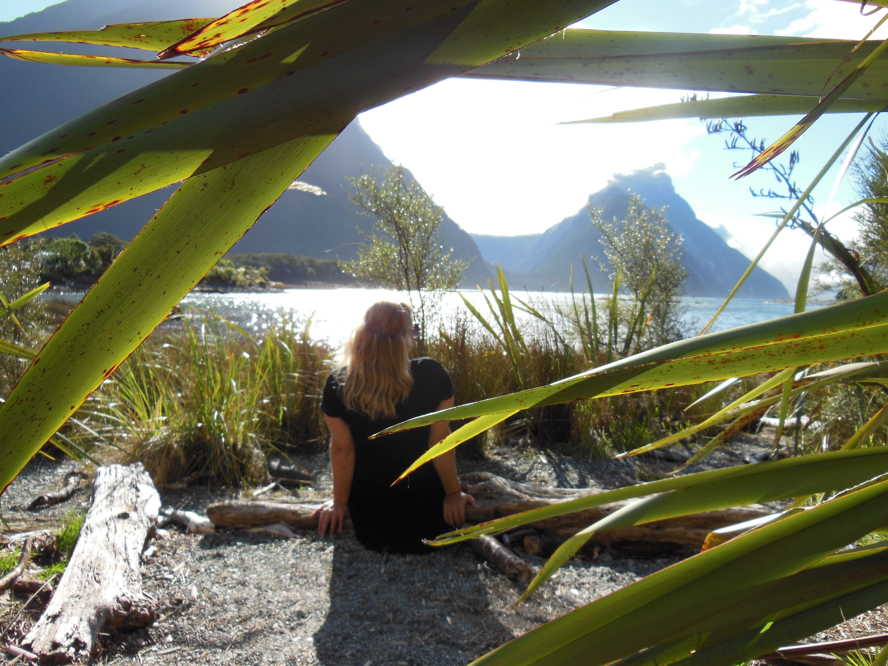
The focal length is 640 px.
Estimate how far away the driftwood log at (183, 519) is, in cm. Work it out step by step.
Edges: (157, 516), (214, 525)
Real size ~ 22.2 cm
Apparent size = sqrt((214 - 157)**2 + (525 - 516)**2) = 58 px
Depth = focal length * real size / apparent size = 640 * 22.2 / 58 = 245.0 cm
